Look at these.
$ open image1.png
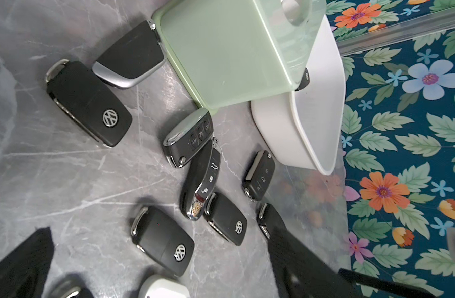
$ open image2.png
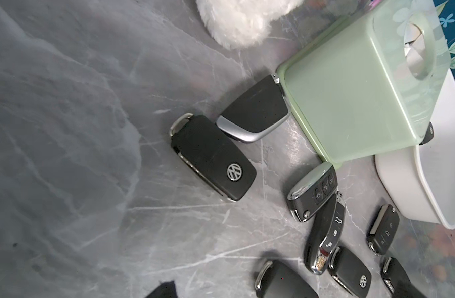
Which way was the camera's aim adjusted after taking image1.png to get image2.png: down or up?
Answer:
up
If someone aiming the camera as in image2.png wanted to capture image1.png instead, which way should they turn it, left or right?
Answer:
right
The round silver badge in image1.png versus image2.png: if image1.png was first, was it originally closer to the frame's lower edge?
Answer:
no
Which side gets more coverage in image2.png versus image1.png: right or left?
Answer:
left
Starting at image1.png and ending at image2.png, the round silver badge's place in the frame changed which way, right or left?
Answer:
right
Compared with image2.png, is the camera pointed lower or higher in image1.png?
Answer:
lower
